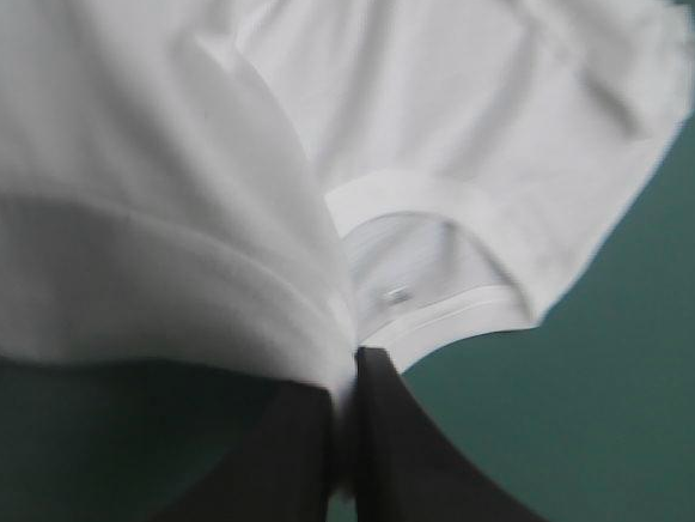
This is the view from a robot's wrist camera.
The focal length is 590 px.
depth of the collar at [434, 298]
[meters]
0.323m
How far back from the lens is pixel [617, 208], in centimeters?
39.3cm
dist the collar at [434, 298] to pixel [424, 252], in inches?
1.0in
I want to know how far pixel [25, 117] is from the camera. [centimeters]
25.2cm
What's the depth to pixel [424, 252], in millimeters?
329mm
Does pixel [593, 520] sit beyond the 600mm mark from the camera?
No
